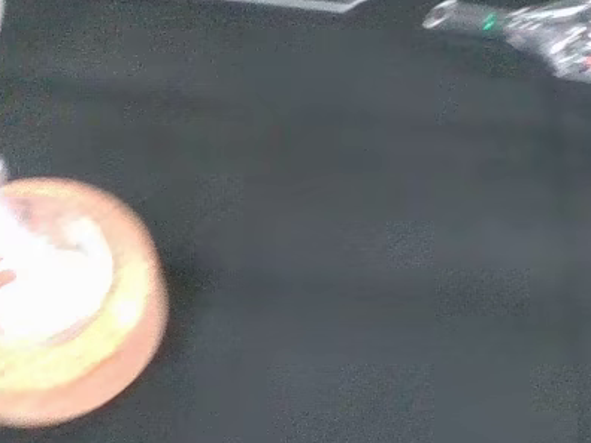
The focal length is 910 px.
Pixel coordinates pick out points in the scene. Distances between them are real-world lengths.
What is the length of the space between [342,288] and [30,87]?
0.502 ft

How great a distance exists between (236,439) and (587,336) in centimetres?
13.3

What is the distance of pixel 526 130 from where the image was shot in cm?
37.8

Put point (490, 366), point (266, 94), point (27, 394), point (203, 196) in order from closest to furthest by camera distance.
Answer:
point (27, 394)
point (490, 366)
point (203, 196)
point (266, 94)

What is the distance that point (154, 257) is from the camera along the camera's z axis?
34.1cm

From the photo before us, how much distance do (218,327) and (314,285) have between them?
0.126 feet

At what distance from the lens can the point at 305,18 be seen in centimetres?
40.4

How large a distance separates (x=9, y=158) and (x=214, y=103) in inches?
3.23

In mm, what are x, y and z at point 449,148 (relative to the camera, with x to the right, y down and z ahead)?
(63, -30, 371)

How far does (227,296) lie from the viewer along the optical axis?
1.093 feet

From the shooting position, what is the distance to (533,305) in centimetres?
33.6

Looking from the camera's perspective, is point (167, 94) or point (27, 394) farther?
point (167, 94)

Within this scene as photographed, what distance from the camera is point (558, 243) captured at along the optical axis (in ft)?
1.150

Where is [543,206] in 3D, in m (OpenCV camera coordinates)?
(0.099, -0.006, 0.359)

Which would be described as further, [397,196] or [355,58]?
[355,58]

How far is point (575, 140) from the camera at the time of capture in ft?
1.234

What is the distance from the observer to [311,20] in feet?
1.326

